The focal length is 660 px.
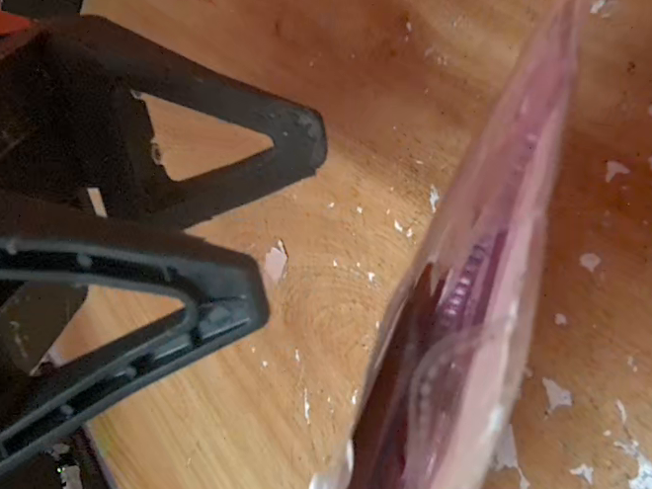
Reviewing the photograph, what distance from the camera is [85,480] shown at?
42.1cm

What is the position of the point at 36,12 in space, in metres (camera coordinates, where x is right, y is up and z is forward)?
(-0.188, 0.144, 0.462)

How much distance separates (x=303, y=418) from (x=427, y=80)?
0.129 m

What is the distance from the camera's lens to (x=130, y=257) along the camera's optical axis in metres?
0.138

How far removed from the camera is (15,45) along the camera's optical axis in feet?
0.604

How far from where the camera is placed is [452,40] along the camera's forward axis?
208 mm

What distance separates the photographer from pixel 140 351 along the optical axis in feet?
0.516

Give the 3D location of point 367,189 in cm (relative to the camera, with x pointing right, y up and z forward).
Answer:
(1.6, 1.9, 23.7)

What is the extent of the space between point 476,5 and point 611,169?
68 mm

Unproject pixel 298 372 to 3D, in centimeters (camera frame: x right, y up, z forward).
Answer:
(-0.9, -4.6, 26.4)

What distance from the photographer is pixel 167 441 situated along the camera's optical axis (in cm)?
34.8

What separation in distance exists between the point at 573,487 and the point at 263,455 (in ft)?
0.477

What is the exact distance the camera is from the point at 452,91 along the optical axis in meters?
0.207

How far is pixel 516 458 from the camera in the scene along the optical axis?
0.183m

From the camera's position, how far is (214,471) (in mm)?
310
